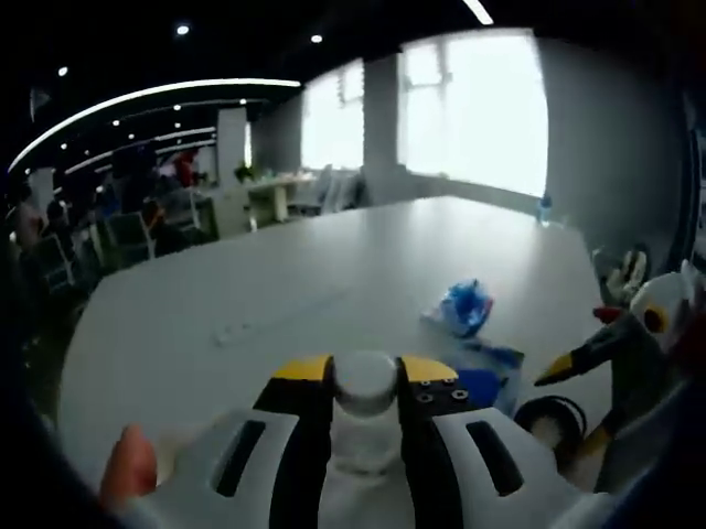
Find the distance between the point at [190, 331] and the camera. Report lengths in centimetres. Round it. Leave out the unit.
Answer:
33
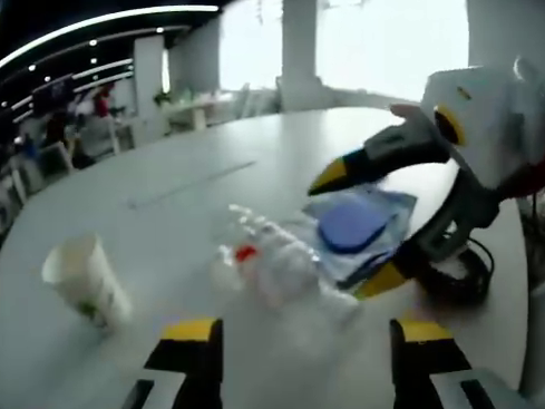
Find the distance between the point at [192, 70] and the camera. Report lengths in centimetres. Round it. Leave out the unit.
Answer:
468
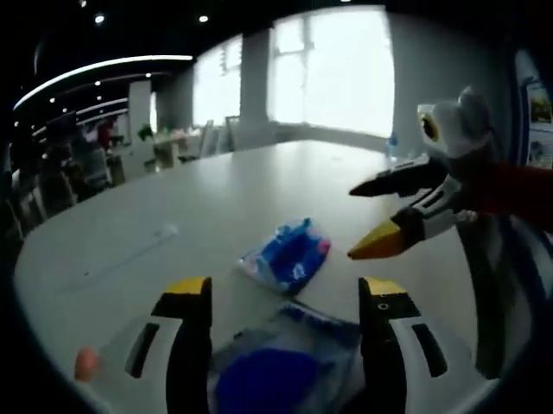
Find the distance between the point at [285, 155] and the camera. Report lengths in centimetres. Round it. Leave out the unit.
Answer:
102
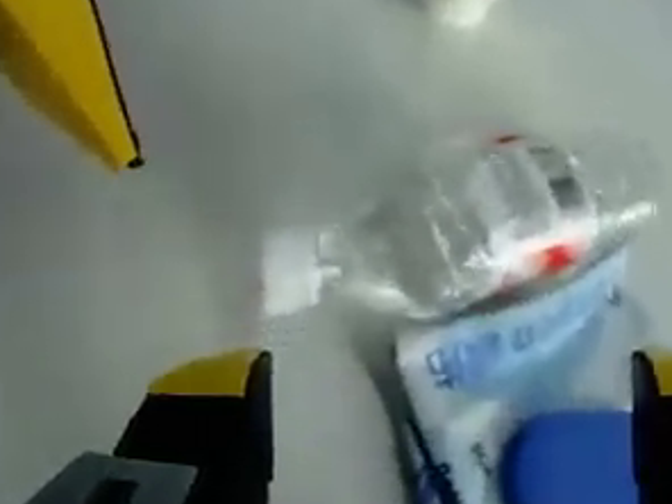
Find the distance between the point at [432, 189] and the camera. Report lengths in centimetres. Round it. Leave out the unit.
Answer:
15
